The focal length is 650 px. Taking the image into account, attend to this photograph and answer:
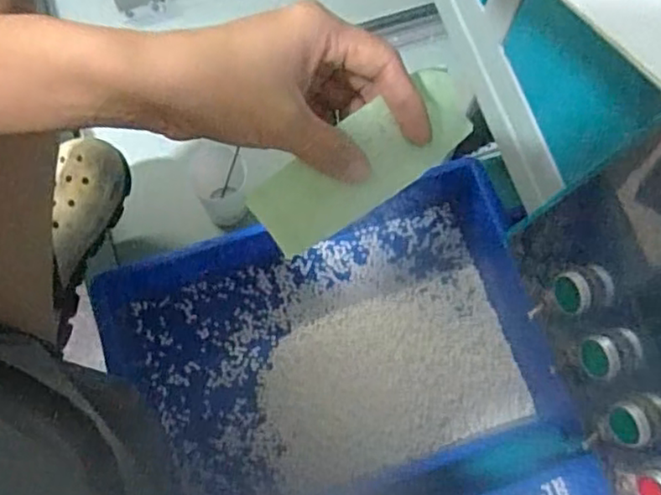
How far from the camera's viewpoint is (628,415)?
0.411 metres

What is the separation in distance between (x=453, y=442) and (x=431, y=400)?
0.046 m

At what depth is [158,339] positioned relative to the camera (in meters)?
0.679

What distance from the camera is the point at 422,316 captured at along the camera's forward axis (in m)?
0.691

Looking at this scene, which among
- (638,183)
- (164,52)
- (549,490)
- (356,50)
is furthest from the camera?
(549,490)

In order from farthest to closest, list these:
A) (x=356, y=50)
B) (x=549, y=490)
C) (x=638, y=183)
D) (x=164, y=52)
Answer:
(x=549, y=490), (x=638, y=183), (x=356, y=50), (x=164, y=52)

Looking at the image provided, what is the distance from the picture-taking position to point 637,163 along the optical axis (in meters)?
0.383

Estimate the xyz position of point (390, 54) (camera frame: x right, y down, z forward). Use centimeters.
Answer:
(2.8, -9.1, 30.9)

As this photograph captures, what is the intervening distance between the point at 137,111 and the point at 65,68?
3.4 centimetres

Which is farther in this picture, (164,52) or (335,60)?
(335,60)

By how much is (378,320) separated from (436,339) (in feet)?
0.211

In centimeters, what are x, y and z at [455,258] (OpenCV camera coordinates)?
(13.7, 1.2, 71.4)

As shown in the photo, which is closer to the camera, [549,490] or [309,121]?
[309,121]

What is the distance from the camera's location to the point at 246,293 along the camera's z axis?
27.38 inches

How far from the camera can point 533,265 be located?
464 mm

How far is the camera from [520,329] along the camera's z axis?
27.18 inches

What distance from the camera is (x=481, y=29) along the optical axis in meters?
0.600

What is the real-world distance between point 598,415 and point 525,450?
0.753ft

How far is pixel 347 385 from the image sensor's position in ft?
2.159

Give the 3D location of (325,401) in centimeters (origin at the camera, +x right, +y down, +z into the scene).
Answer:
(-0.6, 15.9, 65.6)

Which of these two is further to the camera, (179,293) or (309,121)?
(179,293)

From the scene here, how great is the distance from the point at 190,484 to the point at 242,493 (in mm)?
53

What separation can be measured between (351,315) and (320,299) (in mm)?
38
